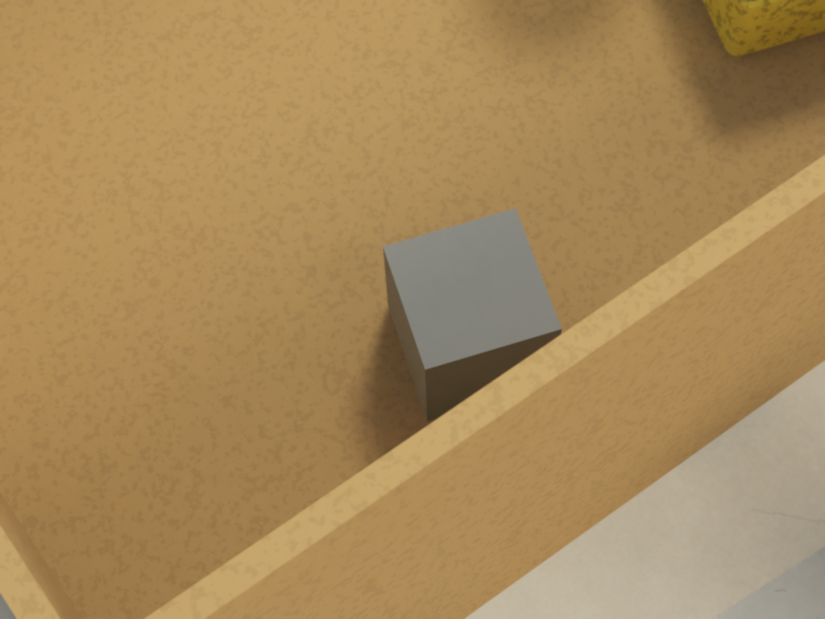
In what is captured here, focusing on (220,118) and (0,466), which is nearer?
(0,466)

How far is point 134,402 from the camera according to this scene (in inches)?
16.64

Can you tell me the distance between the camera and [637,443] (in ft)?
1.222

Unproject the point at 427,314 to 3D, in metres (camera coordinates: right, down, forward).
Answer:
(0.003, 0.001, 0.395)

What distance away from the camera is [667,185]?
444 millimetres

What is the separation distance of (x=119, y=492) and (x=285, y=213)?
8.3cm

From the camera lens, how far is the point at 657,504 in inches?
16.21

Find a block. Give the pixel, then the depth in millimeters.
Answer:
(466, 306), 396 millimeters

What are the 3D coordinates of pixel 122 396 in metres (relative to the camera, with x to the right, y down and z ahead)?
(-0.071, 0.021, 0.423)

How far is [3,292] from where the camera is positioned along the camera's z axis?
1.430ft

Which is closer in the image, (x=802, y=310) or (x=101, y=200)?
(x=802, y=310)

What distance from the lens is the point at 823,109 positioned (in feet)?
1.485

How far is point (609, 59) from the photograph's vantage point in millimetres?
460

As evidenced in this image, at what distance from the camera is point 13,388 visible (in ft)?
1.394

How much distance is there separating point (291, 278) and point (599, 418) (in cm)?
12.3

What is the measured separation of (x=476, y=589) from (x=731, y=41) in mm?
164

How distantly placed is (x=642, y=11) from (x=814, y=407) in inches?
4.68

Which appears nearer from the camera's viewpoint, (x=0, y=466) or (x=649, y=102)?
(x=0, y=466)
